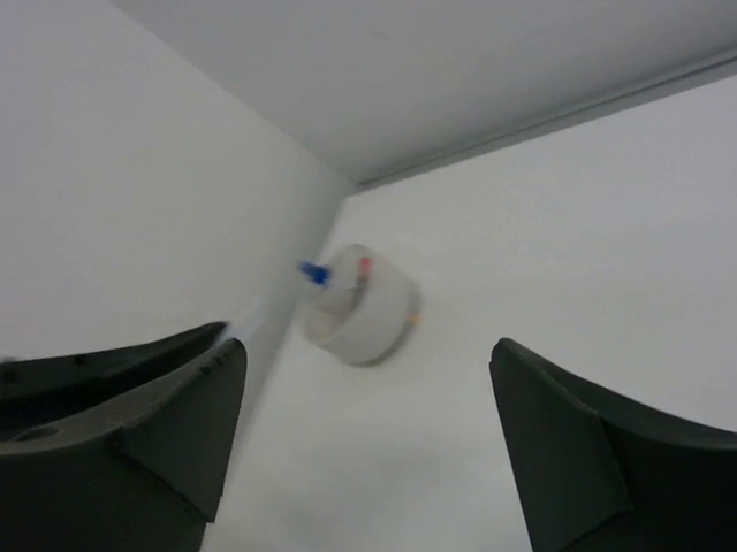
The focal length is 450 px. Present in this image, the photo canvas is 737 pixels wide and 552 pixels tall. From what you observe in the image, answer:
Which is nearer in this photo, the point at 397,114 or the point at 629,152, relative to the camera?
the point at 629,152

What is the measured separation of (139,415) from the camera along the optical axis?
0.084 metres

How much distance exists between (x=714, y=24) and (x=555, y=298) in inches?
12.46

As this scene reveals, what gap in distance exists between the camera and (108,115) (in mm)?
750

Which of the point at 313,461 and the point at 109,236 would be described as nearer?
the point at 313,461

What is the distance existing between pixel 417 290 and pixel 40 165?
611mm

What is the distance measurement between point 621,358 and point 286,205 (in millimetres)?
721

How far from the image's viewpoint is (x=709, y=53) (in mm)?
466

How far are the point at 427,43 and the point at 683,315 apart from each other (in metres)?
0.459

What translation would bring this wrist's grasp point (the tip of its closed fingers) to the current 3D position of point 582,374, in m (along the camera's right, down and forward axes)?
(0.182, 0.059, 0.242)

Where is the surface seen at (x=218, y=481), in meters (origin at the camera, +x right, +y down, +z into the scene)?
(-0.042, 0.055, 0.121)

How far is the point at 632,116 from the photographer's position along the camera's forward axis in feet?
1.564

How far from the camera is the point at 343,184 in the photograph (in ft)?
3.367

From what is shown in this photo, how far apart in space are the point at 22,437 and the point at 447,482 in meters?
0.428

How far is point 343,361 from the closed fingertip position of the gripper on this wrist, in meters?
0.529

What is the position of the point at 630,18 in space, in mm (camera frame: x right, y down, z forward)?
(271, -276, 474)

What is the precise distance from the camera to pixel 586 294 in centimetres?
42.3

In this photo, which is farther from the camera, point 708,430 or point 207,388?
point 207,388

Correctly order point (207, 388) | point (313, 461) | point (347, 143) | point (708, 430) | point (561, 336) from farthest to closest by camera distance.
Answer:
point (347, 143), point (313, 461), point (561, 336), point (207, 388), point (708, 430)

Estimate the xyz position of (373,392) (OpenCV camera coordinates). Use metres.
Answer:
(-0.001, 0.147, 0.585)

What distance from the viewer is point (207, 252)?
0.842 m

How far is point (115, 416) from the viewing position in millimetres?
84

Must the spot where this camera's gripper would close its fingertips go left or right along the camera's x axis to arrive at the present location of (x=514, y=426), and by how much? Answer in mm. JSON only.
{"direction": "right", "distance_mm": 41}

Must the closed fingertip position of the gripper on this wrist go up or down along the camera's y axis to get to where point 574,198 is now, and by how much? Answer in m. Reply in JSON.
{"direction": "up", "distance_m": 0.111}

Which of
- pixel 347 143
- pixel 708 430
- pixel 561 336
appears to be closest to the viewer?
pixel 708 430

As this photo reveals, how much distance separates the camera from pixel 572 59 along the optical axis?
0.541 metres

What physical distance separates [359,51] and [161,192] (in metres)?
0.421
